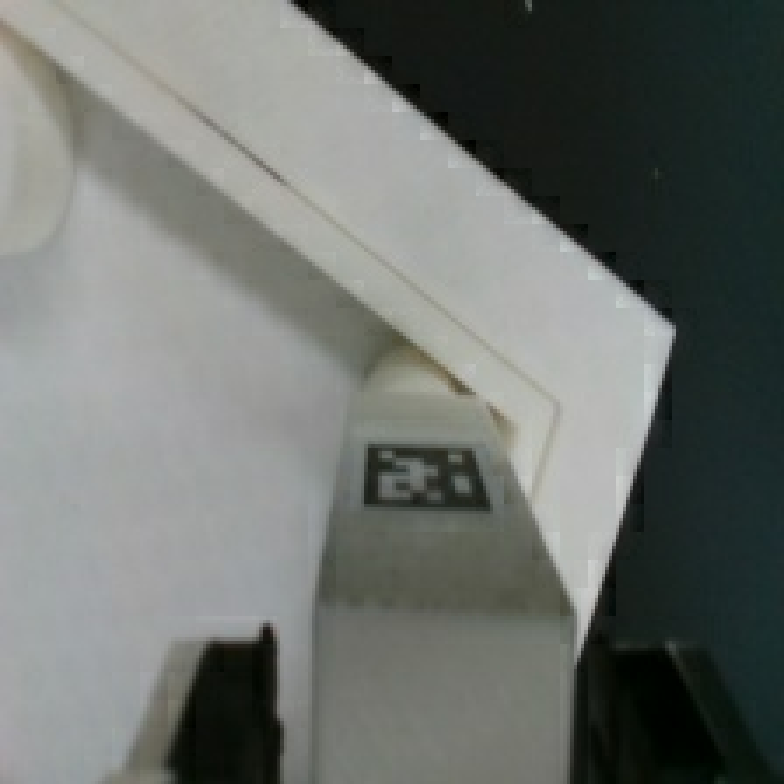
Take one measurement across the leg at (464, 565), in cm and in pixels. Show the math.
Actual size ≈ 2.8 cm
Opposite edges: (323, 565), (551, 565)
Size in the image = 551 − 323 = 228 px
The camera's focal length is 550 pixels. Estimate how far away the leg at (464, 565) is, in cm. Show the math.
Distance = focal length × actual size ÷ size in the image = 550 × 2.8 ÷ 228 = 6.8 cm
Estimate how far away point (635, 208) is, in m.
0.159
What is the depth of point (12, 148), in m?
0.127
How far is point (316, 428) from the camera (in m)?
0.161
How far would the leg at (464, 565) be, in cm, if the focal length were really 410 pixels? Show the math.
Distance = focal length × actual size ÷ size in the image = 410 × 2.8 ÷ 228 = 5.0 cm
